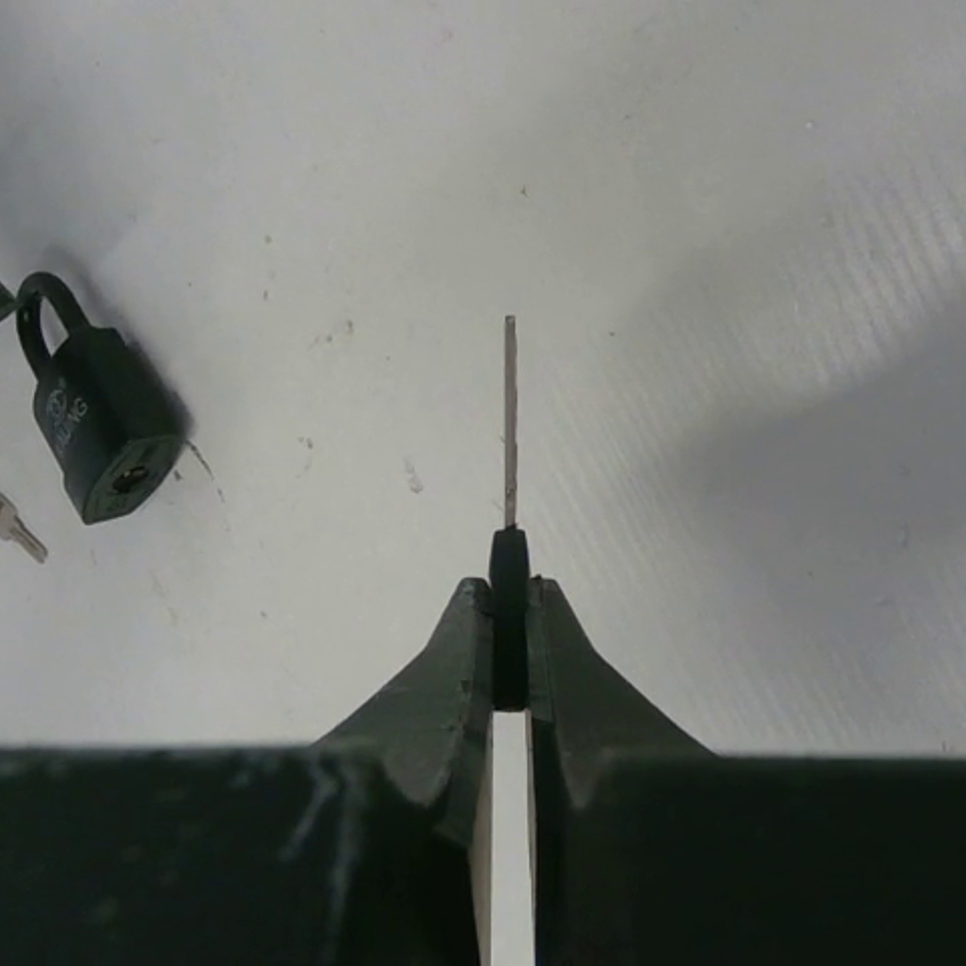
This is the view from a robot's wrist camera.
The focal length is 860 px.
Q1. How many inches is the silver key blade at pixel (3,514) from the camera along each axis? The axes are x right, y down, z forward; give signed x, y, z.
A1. (-9.3, 0.7, 15.4)

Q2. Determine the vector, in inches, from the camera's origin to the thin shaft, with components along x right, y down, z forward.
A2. (-0.1, -0.3, 8.8)

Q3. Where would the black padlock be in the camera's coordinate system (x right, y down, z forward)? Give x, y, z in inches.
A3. (-5.3, -0.7, 11.1)

